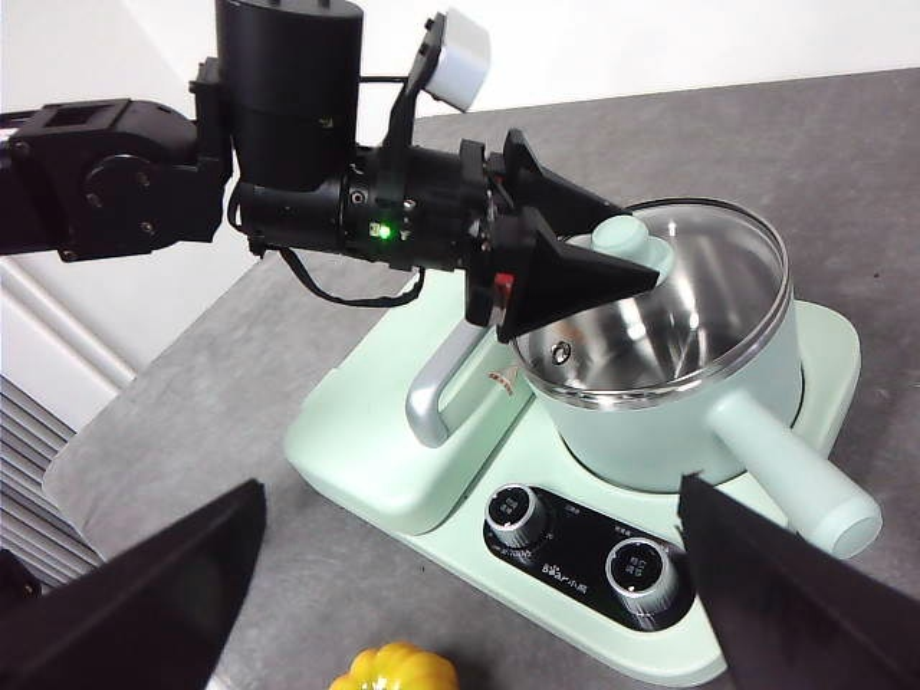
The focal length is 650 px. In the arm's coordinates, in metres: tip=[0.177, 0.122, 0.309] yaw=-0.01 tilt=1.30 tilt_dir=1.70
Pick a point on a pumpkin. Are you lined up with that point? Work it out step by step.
Pumpkin: at (396, 670)
Where the gripper would land if lowered straight down: below the picture
Error right in the picture ≈ -0.162 m
Error up in the picture ≈ 0.098 m
Picture right, in the arm's axes = (cos(yaw), sin(yaw)) = (cos(-0.01), sin(-0.01)) = (1.000, -0.010)
Picture up, in the arm's axes = (-sin(yaw), cos(yaw)) = (0.010, 1.000)
Move = error right × picture right + error up × picture up = -0.162 × (1.000, -0.010) + 0.098 × (0.010, 1.000) = (-0.161, 0.100) m
Goal = tip + move = (0.177, 0.122) + (-0.161, 0.100) = (0.016, 0.222) m
Length of the move = √((-0.161)² + 0.100²) = 0.190 m
Lined up (within 0.02 m)? 0.190 ≥ 0.02, so no
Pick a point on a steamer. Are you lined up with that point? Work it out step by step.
Steamer: at (676, 404)
Where the gripper would land if lowered straight down: below the picture
Error right in the picture ≈ 0.036 m
Error up in the picture ≈ 0.150 m
Picture right, in the arm's axes = (cos(yaw), sin(yaw)) = (cos(-0.01), sin(-0.01)) = (1.000, -0.010)
Picture up, in the arm's axes = (-sin(yaw), cos(yaw)) = (0.010, 1.000)
Move = error right × picture right + error up × picture up = 0.036 × (1.000, -0.010) + 0.150 × (0.010, 1.000) = (0.037, 0.150) m
Goal = tip + move = (0.177, 0.122) + (0.037, 0.150) = (0.214, 0.272) m
Length of the move = √(0.037² + 0.150²) = 0.154 m
Lined up (within 0.02 m)? 0.154 ≥ 0.02, so no
